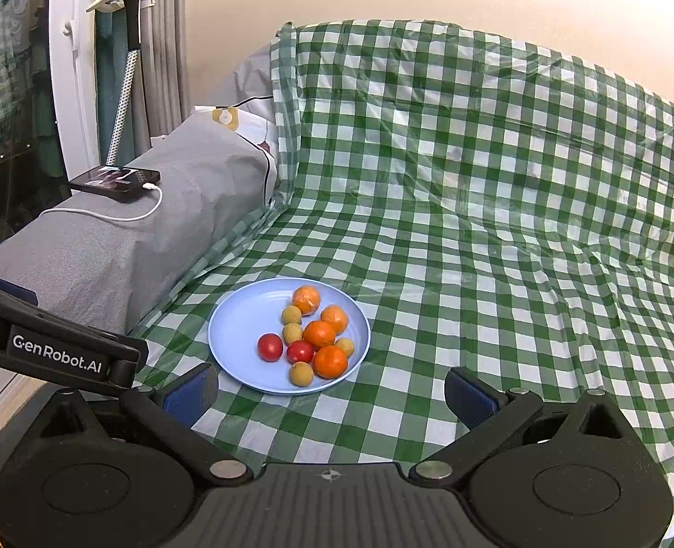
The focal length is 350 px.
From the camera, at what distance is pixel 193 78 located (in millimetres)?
961

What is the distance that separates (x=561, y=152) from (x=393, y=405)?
2.074 ft

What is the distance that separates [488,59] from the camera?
57.7 cm

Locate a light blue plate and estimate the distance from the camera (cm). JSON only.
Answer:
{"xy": [237, 328], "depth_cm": 42.6}

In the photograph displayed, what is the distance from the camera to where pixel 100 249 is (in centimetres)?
34.1

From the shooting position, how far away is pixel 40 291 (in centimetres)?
26.9

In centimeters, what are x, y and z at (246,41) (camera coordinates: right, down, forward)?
(-26.9, -70.2, 85.6)

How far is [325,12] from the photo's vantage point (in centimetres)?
75.2

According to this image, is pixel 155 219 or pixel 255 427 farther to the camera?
pixel 155 219

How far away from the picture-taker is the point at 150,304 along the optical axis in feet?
1.384

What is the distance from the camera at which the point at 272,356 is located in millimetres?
389

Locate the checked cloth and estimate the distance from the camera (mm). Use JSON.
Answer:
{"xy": [498, 254], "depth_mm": 619}

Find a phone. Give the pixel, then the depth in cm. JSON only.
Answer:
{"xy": [115, 178], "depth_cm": 41.7}

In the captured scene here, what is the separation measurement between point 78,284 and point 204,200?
0.249m

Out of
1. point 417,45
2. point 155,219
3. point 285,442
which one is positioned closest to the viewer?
point 285,442

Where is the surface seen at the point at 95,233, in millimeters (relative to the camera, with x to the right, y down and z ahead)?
(-289, -52, 345)

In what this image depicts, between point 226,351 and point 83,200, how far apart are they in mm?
292

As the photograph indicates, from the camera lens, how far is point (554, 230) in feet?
2.158

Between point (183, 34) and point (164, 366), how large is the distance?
1.063 metres

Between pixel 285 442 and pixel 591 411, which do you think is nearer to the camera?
pixel 591 411
